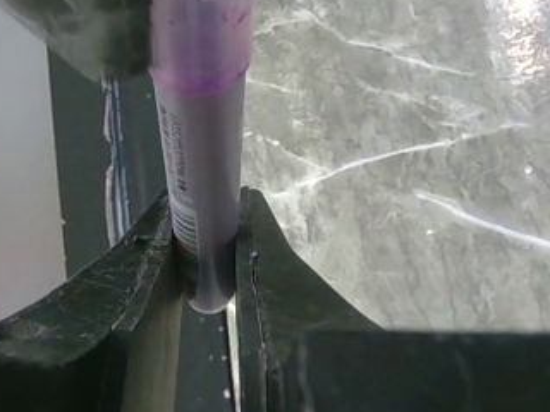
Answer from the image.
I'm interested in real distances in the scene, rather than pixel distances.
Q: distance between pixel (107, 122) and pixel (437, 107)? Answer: 18.9 centimetres
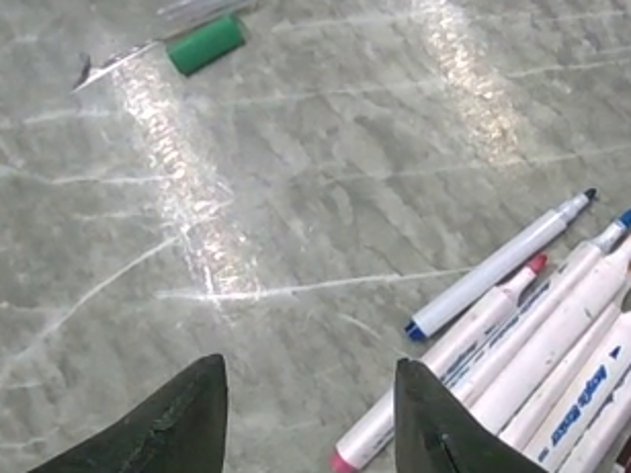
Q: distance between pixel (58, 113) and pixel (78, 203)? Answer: 4.1 centimetres
